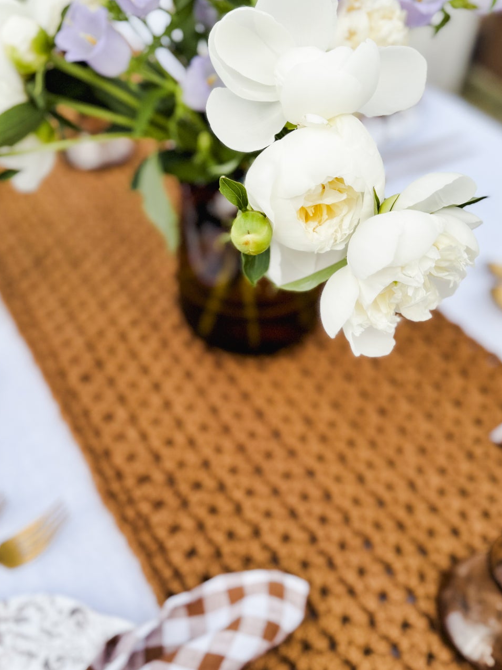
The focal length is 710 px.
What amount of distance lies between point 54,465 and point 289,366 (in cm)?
23

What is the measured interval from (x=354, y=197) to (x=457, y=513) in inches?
12.9

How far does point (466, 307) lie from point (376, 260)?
438 mm

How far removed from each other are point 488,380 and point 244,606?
32 cm

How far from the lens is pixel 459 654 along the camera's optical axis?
479mm

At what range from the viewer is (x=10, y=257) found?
74cm

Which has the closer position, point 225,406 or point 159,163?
point 159,163

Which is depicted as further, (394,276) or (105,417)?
(105,417)

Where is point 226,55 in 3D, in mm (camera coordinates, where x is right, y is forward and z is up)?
(-11, 318, 126)

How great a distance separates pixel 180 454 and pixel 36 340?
0.19 m

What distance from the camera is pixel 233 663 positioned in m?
0.44

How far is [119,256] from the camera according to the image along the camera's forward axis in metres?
0.75

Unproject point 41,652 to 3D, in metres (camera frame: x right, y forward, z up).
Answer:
(-0.14, 0.45, -0.21)

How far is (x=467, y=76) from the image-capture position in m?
2.19

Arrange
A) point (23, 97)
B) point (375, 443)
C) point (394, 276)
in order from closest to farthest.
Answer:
point (394, 276) < point (23, 97) < point (375, 443)

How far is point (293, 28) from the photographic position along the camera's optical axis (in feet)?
1.08

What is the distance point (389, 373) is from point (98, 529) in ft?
0.95

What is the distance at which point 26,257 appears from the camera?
74 centimetres

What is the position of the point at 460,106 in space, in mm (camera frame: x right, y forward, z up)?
(276, 949, 301)

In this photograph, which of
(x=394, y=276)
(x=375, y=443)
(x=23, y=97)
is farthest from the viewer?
(x=375, y=443)

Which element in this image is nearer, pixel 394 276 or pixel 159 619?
pixel 394 276

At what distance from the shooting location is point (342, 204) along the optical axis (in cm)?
32

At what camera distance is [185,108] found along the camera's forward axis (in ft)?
1.58
